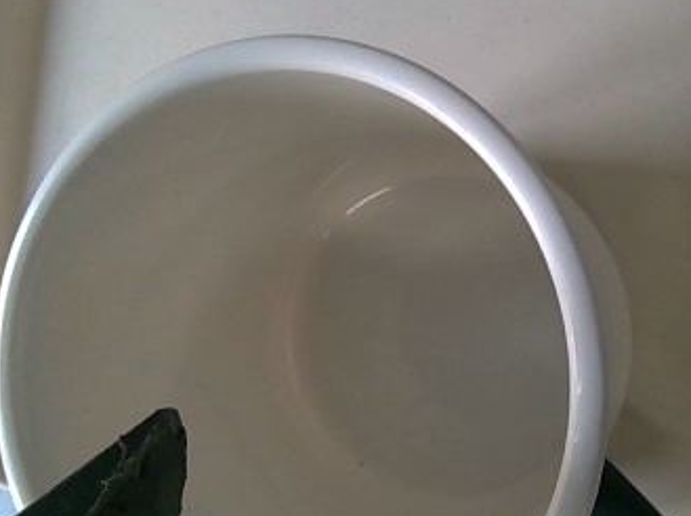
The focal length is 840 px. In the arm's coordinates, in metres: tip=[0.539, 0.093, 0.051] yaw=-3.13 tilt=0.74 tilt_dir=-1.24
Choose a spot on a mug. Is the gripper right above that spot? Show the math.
Mug: pixel (292, 246)
Spot straight below the gripper: (538, 436)
Error right in the image: about -0.071 m
Error up in the image: about 0.039 m
Image right, in the arm's axes = (cos(yaw), sin(yaw)) = (cos(-3.13), sin(-3.13)) = (-1.000, -0.012)
Image up, in the arm's axes = (-sin(yaw), cos(yaw)) = (0.012, -1.000)
Move = error right * image right + error up * image up = -0.071 * (-1.000, -0.012) + 0.039 * (0.012, -1.000) = (0.071, -0.038) m
Target = tip + move = (0.539, 0.093) + (0.071, -0.038) = (0.610, 0.055) m
Length of the move = sqrt(0.071^2 + (-0.038)^2) = 0.081 m
Lined up (within 0.02 m)? 0.081 >= 0.02, so no
